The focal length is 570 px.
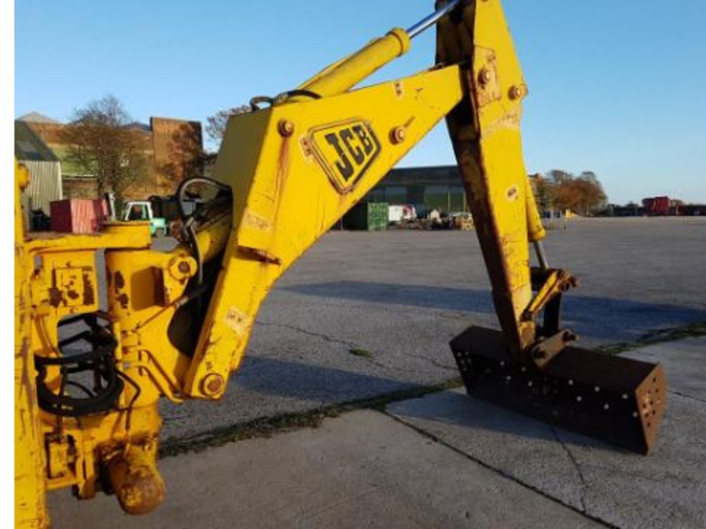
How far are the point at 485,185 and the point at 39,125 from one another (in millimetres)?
50975

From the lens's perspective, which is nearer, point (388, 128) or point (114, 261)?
point (114, 261)

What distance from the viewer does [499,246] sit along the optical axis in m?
3.53

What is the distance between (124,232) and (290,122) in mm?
853

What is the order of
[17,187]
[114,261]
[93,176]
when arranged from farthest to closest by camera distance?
[93,176]
[114,261]
[17,187]

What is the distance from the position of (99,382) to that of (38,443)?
0.68 m

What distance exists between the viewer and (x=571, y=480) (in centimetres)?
324

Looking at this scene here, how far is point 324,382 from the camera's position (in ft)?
16.6

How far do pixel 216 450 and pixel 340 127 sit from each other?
7.37 ft

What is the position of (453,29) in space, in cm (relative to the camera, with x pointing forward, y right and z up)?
(337, 60, 139)

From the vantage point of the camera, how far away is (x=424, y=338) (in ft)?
21.9

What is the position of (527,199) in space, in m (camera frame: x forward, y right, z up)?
(3.67, 1.13, 0.42)

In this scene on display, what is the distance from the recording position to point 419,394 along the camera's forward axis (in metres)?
4.72

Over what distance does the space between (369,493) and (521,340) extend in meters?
1.46

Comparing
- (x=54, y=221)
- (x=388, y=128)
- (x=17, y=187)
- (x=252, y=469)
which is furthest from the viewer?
(x=54, y=221)

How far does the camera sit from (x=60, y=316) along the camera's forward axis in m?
2.34

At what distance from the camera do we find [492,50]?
3320mm

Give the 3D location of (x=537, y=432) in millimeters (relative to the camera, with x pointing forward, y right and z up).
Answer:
(3903, 1268, -1156)

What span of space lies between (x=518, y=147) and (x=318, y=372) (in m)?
2.88

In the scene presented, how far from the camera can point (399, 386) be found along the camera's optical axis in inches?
194

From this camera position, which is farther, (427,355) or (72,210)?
(427,355)

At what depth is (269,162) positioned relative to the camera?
256cm
